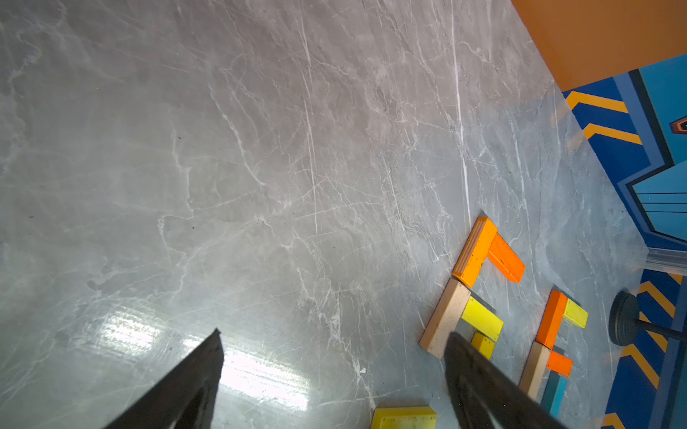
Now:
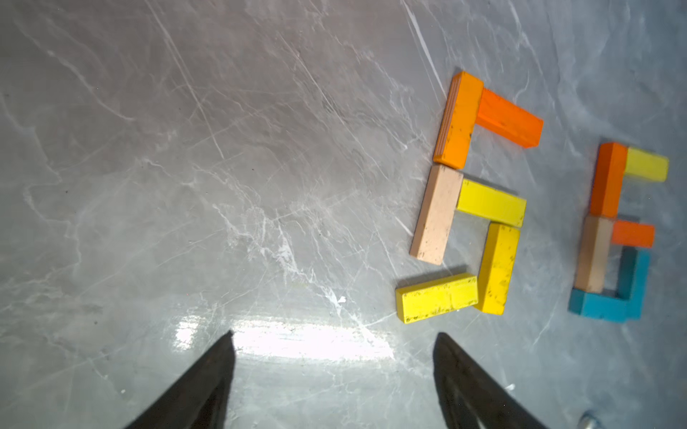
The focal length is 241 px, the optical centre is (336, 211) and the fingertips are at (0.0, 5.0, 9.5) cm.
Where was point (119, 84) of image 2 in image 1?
[264, 154]
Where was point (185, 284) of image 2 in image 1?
[254, 330]
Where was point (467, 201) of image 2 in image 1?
[468, 313]
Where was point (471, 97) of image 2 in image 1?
[488, 237]
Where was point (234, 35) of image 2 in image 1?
[353, 144]
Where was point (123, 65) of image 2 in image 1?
[272, 142]
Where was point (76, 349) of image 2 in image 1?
[144, 370]
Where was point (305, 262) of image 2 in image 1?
[346, 332]
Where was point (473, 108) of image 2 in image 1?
[488, 246]
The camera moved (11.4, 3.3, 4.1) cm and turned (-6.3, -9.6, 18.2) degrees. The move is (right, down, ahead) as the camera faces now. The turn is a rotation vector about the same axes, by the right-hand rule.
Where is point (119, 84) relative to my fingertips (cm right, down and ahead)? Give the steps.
Same point in image 1: (264, 154)
Lens distortion: small
Corrected for the turn = (264, 154) rotated by (6.3, 9.6, -18.2) degrees = (286, 148)
Disparity in x = 286 - 119 = 167 px
Pixels from centre = 286 - 336 = -50 px
Depth = (focal length * move right - pixels from centre * move ahead) / disparity = (241 * 11.4 - (-50) * 4.1) / 167 = (2747.4 - (-205)) / 167 = 2952.4 / 167 = 17.7 cm
Right of the camera ≈ -15.9 cm
Down from the camera ≈ -8.8 cm
Offset = (right, down, depth) - fingertips = (-15.9, -8.8, 17.7) - (0.0, 5.0, 9.5) = (-15.9, -13.8, 8.2) cm
Between the fingers? no
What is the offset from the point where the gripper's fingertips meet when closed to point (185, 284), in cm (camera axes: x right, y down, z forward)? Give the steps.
Same point in image 1: (254, 330)
Lens distortion: small
Corrected for the turn = (254, 330) rotated by (6.3, 9.6, -18.2) degrees = (333, 308)
Disparity in x = 333 - 185 = 148 px
Pixels from centre = 333 - 336 = -3 px
Depth = (focal length * move right - pixels from centre * move ahead) / disparity = (241 * 11.4 - (-3) * 4.1) / 148 = (2747.4 - (-12.3)) / 148 = 2759.7 / 148 = 18.6 cm
Right of the camera ≈ -11.6 cm
Down from the camera ≈ 5.3 cm
Offset = (right, down, depth) - fingertips = (-11.6, 5.3, 18.6) - (0.0, 5.0, 9.5) = (-11.6, 0.3, 9.1) cm
Between the fingers? no
